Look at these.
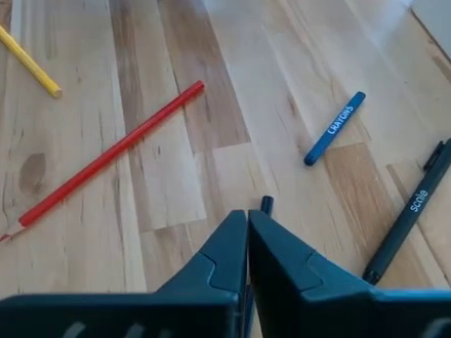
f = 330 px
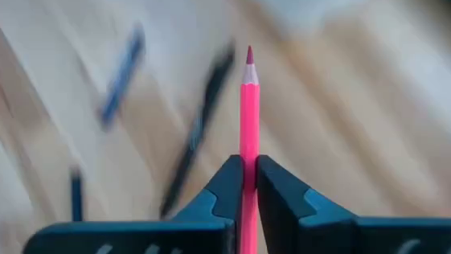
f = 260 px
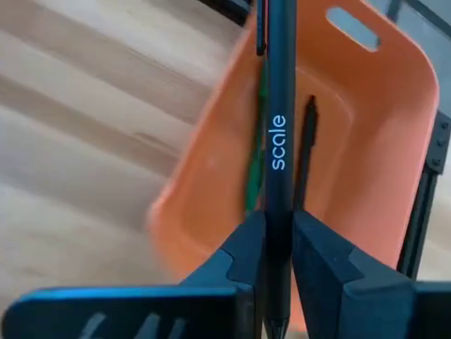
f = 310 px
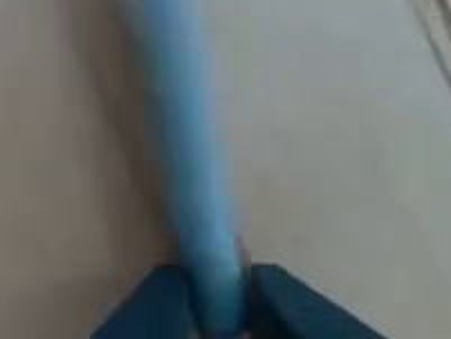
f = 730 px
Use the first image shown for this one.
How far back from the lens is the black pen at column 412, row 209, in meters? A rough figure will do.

0.21m

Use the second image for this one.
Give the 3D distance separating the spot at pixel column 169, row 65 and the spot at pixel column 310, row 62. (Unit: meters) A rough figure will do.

0.12m

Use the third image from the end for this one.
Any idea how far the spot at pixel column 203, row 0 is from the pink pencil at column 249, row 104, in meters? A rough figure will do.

0.16m

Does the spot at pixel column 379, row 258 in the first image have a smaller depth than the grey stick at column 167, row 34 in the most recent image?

no

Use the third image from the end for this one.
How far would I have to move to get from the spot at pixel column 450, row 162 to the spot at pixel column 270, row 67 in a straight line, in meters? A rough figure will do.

0.16m

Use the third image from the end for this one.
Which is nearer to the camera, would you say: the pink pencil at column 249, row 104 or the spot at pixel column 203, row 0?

the pink pencil at column 249, row 104

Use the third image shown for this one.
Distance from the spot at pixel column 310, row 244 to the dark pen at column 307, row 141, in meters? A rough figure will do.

0.20m

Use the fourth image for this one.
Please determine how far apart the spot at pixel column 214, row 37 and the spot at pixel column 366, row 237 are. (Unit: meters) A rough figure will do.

0.04m

